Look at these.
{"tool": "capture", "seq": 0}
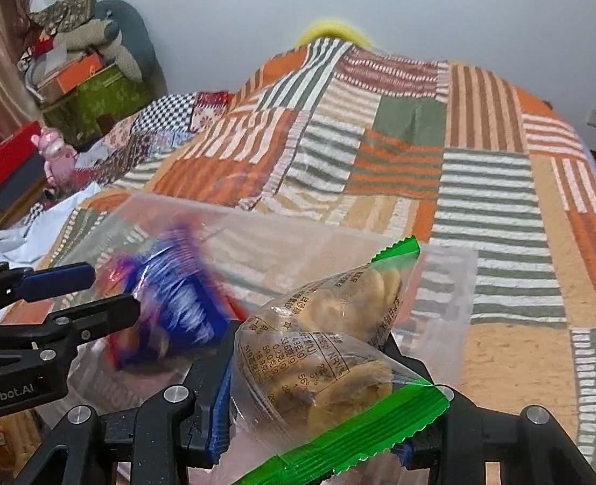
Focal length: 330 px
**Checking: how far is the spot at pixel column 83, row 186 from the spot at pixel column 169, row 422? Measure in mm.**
942 mm

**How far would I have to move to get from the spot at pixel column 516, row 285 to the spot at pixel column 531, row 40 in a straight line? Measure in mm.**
1345 mm

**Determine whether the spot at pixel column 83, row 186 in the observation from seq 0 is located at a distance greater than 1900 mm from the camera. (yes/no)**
no

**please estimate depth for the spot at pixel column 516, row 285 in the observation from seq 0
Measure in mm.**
226 mm

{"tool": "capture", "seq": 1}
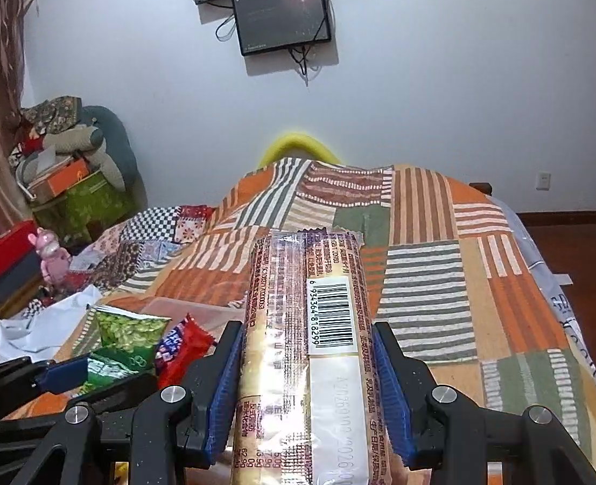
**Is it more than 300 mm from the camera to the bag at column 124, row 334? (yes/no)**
no

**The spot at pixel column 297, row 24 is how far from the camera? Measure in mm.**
1154 mm

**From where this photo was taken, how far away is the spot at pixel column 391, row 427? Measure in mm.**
77 mm

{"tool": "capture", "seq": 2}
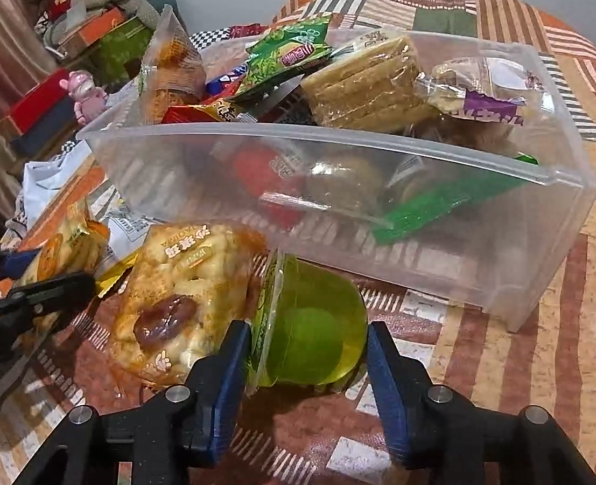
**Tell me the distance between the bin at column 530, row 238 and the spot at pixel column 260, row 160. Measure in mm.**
94 mm

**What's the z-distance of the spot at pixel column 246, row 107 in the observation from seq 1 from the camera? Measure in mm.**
1455 mm

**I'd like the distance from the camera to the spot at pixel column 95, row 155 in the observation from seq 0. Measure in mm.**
897 mm

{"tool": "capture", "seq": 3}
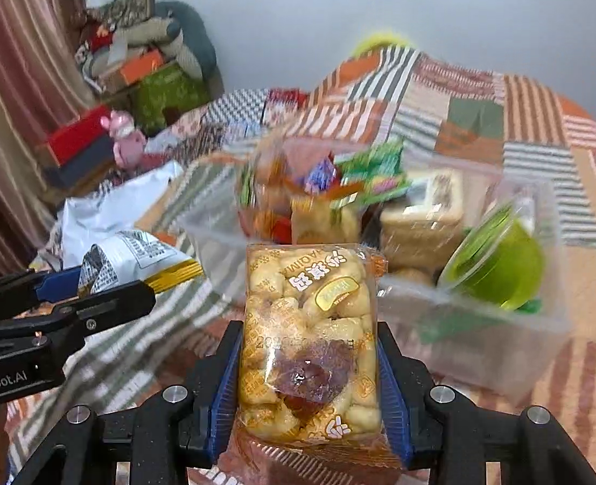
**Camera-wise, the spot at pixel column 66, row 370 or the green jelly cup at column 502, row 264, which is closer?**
the green jelly cup at column 502, row 264

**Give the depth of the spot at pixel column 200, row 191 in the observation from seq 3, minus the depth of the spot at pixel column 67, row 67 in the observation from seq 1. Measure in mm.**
-1014 mm

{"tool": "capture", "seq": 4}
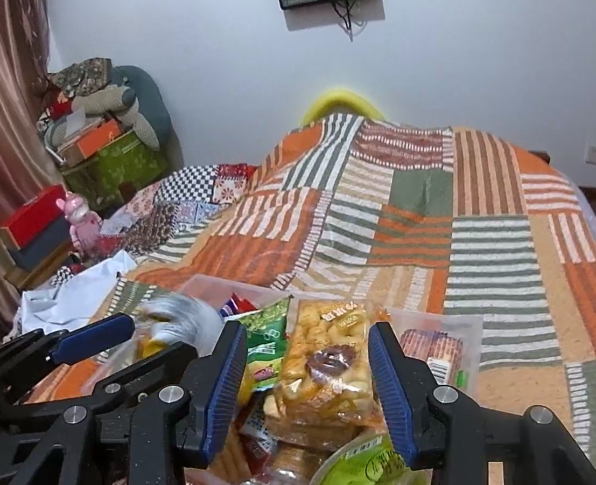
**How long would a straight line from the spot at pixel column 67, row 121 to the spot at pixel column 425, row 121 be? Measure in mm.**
1689 mm

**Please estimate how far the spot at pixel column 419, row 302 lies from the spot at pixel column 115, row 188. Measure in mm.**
1466 mm

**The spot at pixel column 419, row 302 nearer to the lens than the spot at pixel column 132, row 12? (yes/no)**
yes

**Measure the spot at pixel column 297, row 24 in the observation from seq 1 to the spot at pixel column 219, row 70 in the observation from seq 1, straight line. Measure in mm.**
435 mm

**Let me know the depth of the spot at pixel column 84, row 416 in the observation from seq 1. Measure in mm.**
63 mm

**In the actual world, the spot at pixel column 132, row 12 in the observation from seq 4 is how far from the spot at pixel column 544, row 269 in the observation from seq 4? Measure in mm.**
1948 mm

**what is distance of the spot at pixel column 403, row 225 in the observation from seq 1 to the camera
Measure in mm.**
586 mm

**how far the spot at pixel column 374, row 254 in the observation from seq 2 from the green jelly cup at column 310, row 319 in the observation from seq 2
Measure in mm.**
41 mm

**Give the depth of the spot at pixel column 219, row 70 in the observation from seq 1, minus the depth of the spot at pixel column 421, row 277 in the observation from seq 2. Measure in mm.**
1249 mm

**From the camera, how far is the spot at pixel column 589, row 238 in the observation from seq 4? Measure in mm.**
330 mm

